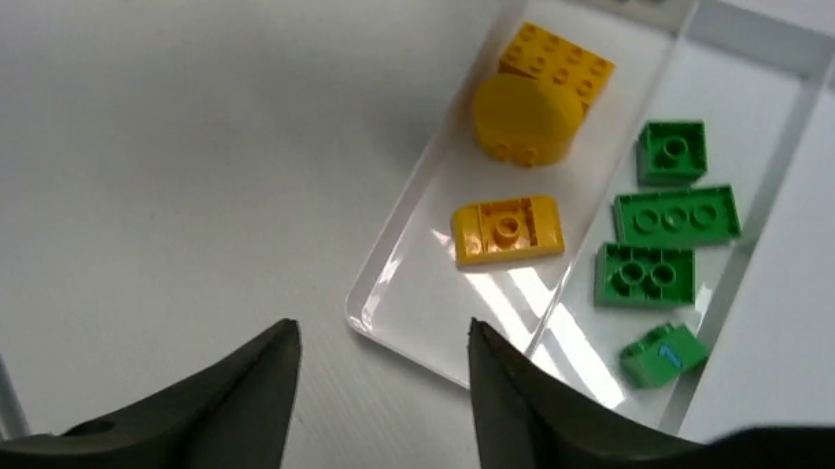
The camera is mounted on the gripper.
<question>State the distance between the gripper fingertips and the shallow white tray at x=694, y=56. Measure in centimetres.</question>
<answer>Around 30.5 cm, I'd say.</answer>
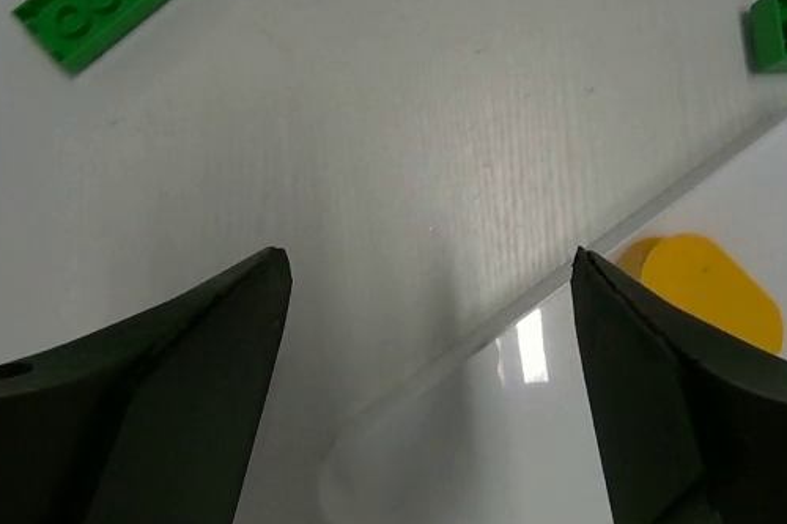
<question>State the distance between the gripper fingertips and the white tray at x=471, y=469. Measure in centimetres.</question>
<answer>Around 14.0 cm, I'd say.</answer>
